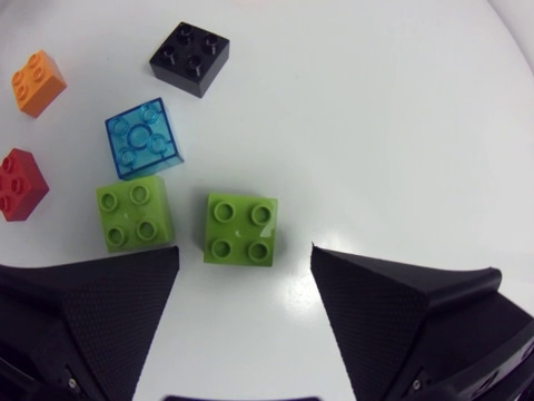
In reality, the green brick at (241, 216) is 3.0 cm wide.
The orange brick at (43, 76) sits 10.3 cm from the camera.
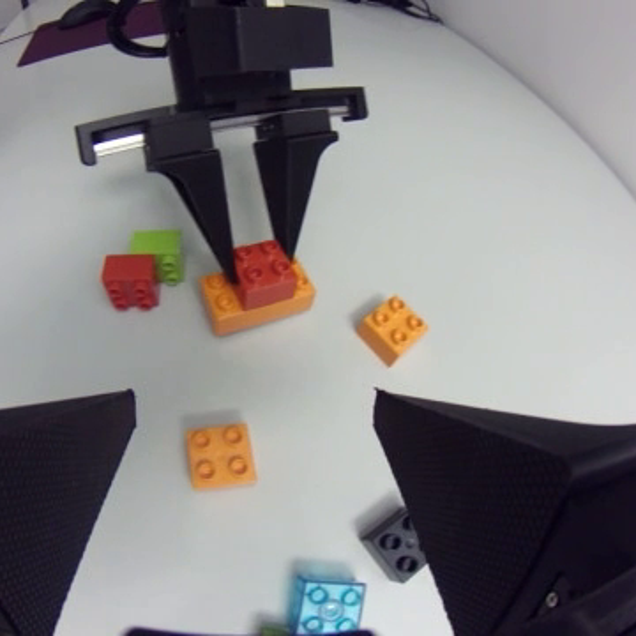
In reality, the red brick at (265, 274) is 2.9 cm wide.
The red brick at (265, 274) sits 21.9 cm from the camera.
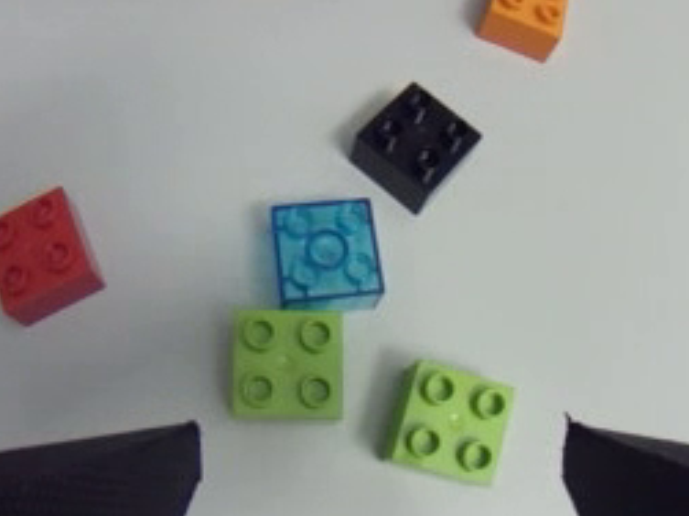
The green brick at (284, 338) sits 17.5 cm from the camera.
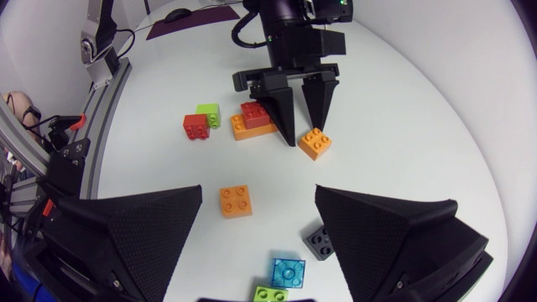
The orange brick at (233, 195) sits 19.9 cm from the camera.
